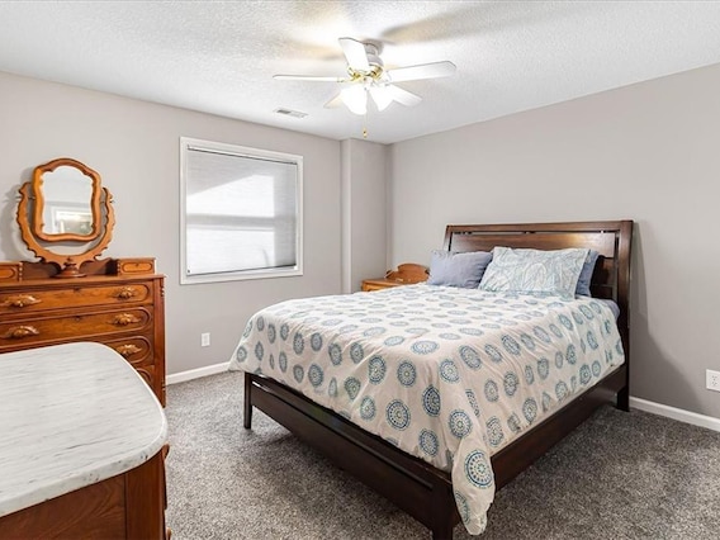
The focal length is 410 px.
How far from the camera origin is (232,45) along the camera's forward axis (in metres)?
2.42

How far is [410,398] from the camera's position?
5.37 feet

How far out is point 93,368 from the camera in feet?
3.35

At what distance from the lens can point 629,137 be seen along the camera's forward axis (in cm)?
305

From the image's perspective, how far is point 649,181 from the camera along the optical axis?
9.73 ft

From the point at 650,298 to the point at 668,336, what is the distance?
29 centimetres

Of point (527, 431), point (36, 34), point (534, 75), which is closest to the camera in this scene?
point (527, 431)

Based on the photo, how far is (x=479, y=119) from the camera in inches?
156

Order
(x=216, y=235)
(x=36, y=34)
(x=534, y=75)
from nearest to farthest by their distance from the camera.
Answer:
(x=36, y=34)
(x=534, y=75)
(x=216, y=235)

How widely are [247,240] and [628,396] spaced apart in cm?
351

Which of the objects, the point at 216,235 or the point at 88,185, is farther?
the point at 216,235

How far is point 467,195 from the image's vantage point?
4.18 meters

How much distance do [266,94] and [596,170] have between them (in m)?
2.67

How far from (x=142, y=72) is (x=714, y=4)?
3322mm

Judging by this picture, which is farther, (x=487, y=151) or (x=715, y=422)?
(x=487, y=151)

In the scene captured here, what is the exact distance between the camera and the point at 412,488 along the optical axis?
1.65 m

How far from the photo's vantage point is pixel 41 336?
105 inches

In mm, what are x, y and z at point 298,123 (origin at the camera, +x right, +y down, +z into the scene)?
(-604, -1440, 4049)

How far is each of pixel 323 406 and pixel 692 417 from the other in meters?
2.59

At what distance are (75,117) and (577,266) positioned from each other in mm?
3880

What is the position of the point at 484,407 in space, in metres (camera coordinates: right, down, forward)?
(0.50, 0.55, 1.63)

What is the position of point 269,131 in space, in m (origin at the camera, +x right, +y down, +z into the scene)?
(-0.92, -1.40, 4.16)

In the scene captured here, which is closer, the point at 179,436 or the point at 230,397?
the point at 179,436
